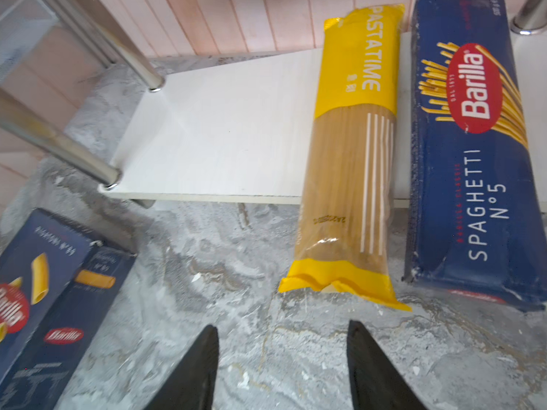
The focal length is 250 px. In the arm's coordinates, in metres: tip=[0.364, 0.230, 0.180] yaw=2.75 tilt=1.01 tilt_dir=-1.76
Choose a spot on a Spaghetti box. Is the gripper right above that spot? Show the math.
Spaghetti box: at (477, 152)
Spot straight below the gripper: (329, 341)
Gap right in the picture: about 0.120 m
Gap up in the picture: about 0.097 m
Picture right, in the arm's axes = (cos(yaw), sin(yaw)) = (cos(2.75), sin(2.75)) = (-0.924, 0.382)
Picture up, in the arm's axes = (-sin(yaw), cos(yaw)) = (-0.382, -0.924)
Move = gap right * picture right + gap up * picture up = 0.120 * (-0.924, 0.382) + 0.097 * (-0.382, -0.924) = (-0.148, -0.044) m
Target = tip + move = (0.364, 0.230) + (-0.148, -0.044) = (0.216, 0.186) m
Length of the move = sqrt((-0.148)^2 + (-0.044)^2) = 0.154 m
Lined up (within 0.02 m)? 0.154 >= 0.02, so no
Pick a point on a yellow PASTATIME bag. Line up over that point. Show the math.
Yellow PASTATIME bag: at (354, 152)
Spot straight below the gripper: (329, 341)
Gap right in the picture: about 0.047 m
Gap up in the picture: about 0.120 m
Picture right, in the arm's axes = (cos(yaw), sin(yaw)) = (cos(2.75), sin(2.75)) = (-0.924, 0.382)
Picture up, in the arm's axes = (-sin(yaw), cos(yaw)) = (-0.382, -0.924)
Move = gap right * picture right + gap up * picture up = 0.047 * (-0.924, 0.382) + 0.120 * (-0.382, -0.924) = (-0.089, -0.093) m
Target = tip + move = (0.364, 0.230) + (-0.089, -0.093) = (0.275, 0.137) m
Length of the move = sqrt((-0.089)^2 + (-0.093)^2) = 0.129 m
Already lined up (within 0.02 m)? 0.129 >= 0.02, so no
